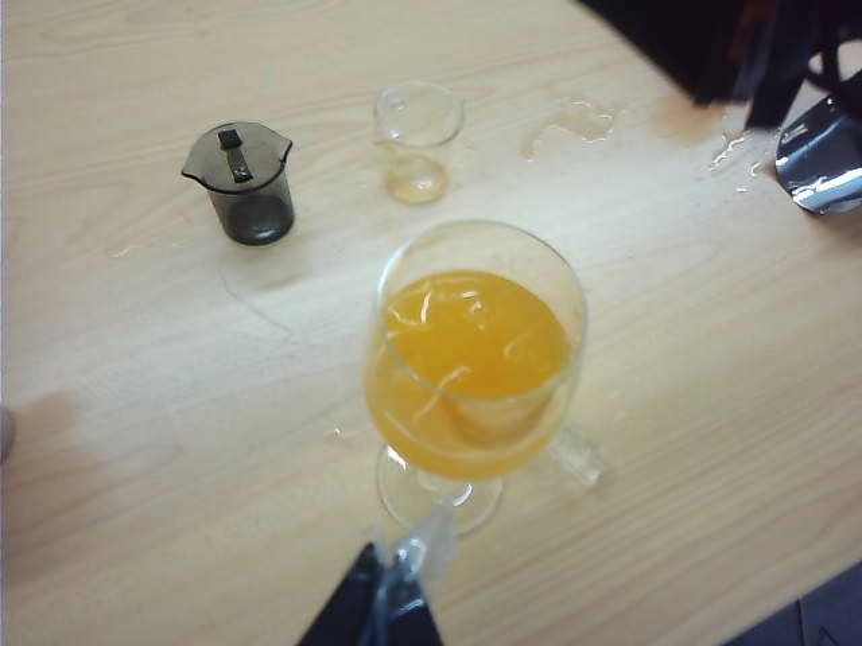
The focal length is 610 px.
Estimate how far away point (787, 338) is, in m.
0.41
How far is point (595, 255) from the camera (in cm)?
43.7
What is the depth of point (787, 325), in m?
0.42
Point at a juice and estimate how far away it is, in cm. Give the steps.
Position in the image: (468, 346)
Opposite edges: (442, 474), (496, 275)
Apparent span = sqrt((496 - 442)**2 + (474 - 275)**2) = 206 px
Physical span ~ 7.4 cm
Depth = focal length * physical span / apparent span = 610 * 7.4 / 206 = 21.9 cm
